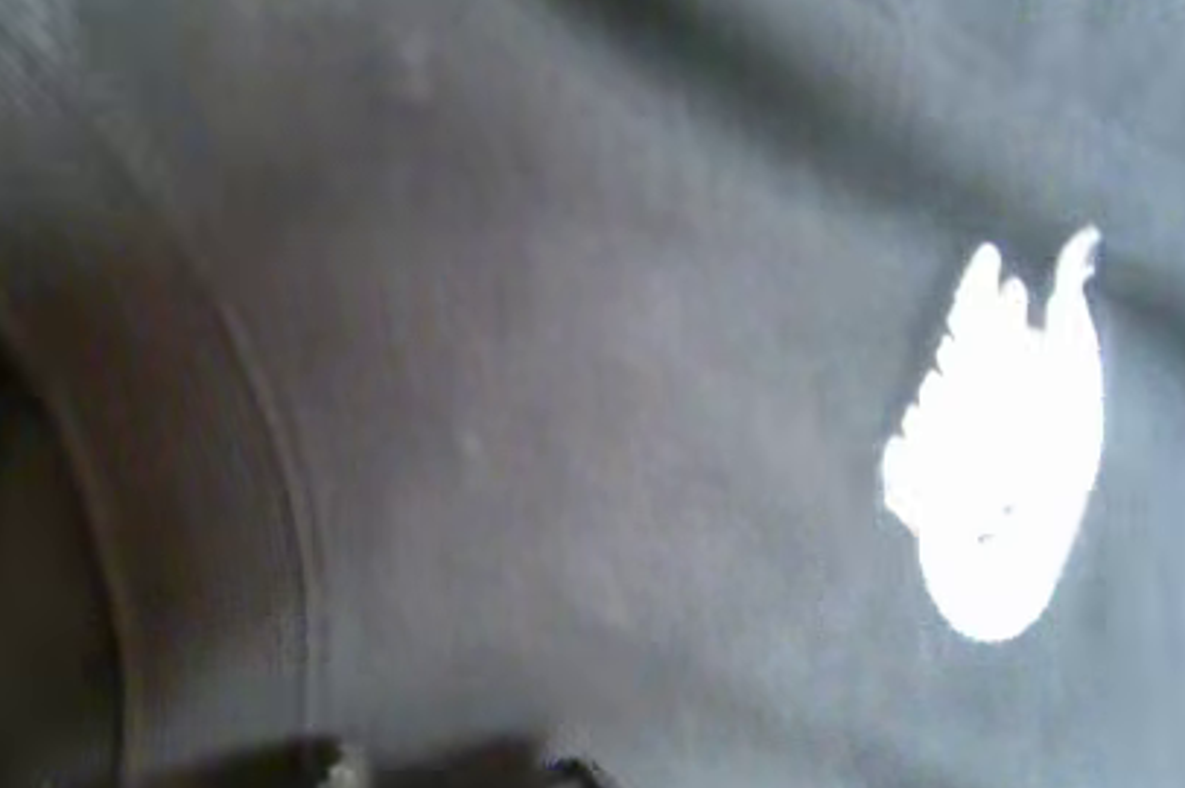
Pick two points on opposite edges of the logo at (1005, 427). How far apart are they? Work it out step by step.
True size ≈ 4.8 cm
Edge pixels: (934, 606), (1085, 230)
Apparent size = √((1085 - 934)² + (606 - 230)²) = 405 px
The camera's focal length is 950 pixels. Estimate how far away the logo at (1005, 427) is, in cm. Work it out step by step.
Depth = focal length × true size / apparent size = 950 × 4.8 / 405 = 11.3 cm
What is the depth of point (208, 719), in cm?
10.0
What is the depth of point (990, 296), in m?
0.11
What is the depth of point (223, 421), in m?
0.10
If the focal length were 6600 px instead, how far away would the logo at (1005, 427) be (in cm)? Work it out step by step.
Depth = focal length × true size / apparent size = 6600 × 4.8 / 405 = 78.2 cm
